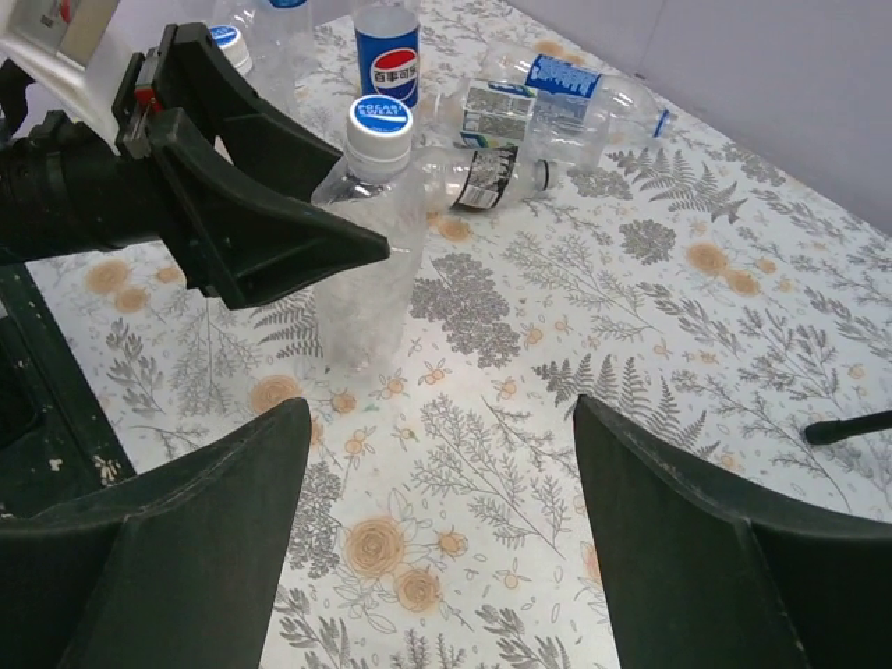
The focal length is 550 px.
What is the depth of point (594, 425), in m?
0.130
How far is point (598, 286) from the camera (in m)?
0.516
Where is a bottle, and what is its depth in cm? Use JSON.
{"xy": [385, 24], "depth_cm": 47.9}
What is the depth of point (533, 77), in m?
0.609
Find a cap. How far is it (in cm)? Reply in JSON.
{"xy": [379, 124], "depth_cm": 24.1}
